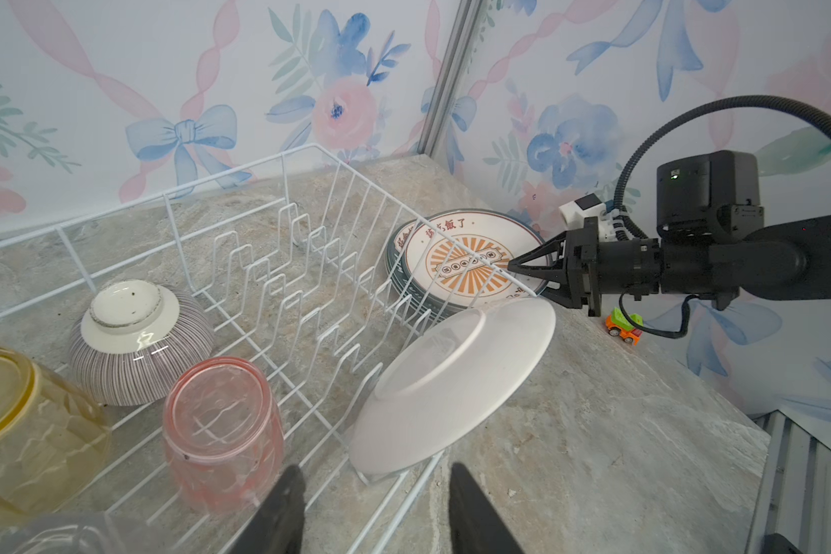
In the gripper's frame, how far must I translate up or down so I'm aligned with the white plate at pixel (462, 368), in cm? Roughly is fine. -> Move the gripper 6 cm down.
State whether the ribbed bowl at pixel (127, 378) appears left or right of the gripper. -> The answer is left.
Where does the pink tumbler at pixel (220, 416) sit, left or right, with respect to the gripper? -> left
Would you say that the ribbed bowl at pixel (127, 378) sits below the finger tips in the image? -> No.
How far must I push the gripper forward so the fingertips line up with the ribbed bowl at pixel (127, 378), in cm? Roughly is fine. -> 15 cm more.
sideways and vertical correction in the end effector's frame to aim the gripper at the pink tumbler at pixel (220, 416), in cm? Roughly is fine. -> Move 9 cm left and 7 cm down.
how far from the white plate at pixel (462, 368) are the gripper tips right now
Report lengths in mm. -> 142 mm away.
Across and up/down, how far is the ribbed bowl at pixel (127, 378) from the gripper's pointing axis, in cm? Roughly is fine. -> Shift 19 cm left and 9 cm down.
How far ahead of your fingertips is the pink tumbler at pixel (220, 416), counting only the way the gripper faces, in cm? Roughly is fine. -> Estimated 9 cm.
